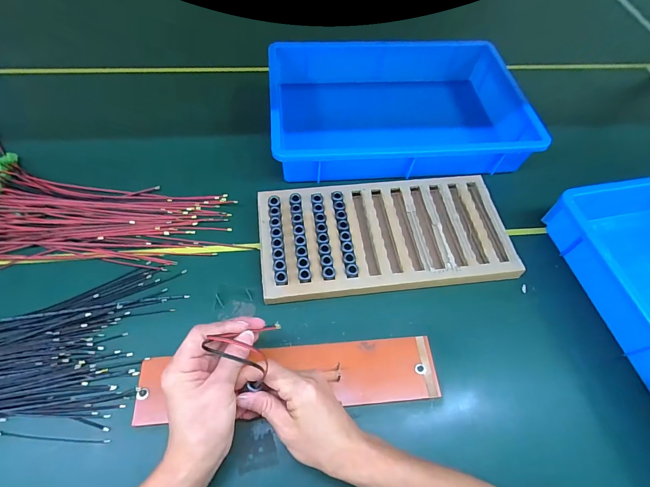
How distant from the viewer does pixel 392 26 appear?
5.251 feet

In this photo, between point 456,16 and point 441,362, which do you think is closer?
point 441,362

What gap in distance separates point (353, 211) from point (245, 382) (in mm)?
278

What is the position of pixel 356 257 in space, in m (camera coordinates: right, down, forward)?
(0.043, 0.019, 0.469)

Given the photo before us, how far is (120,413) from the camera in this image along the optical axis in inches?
14.94

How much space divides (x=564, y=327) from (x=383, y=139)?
411 mm

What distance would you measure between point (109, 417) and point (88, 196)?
32.0 cm

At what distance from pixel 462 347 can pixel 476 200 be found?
235mm

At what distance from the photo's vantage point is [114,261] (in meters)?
0.47

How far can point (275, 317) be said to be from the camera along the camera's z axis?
444 mm

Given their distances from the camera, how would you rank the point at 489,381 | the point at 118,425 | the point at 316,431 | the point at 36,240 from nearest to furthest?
the point at 316,431, the point at 118,425, the point at 489,381, the point at 36,240

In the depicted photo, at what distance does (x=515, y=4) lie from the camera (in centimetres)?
124.6

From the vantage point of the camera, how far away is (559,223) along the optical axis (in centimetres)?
48.8

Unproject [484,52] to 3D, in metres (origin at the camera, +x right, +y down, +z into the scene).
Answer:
(0.297, -0.356, 0.640)

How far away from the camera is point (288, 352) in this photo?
416 millimetres

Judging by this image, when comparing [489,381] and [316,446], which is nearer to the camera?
[316,446]

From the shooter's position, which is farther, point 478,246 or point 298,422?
point 478,246

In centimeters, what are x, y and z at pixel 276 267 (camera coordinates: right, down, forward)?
(-6.3, 3.1, 44.9)

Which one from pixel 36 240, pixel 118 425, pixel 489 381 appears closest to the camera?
pixel 118 425

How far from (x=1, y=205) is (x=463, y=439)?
689 mm

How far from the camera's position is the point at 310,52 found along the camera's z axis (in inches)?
25.04

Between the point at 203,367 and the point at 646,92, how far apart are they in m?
0.96

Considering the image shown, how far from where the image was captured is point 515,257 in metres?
0.48
